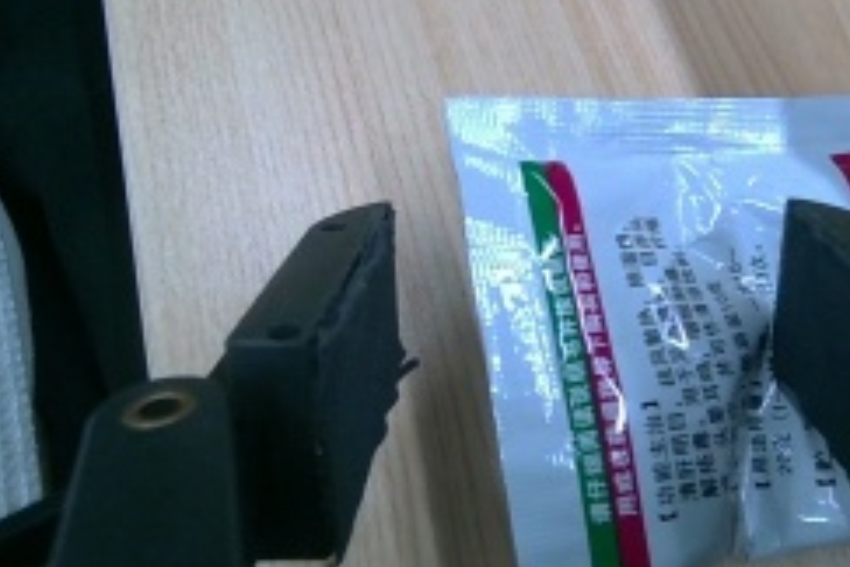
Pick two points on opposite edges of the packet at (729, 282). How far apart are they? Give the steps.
True span ≈ 6.3 cm
Edge pixels: (707, 103), (763, 555)
Apparent span = √((763 − 707)² + (555 − 103)²) = 455 px
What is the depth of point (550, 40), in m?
0.140
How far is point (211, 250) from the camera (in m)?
0.123
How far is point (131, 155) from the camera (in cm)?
13.0
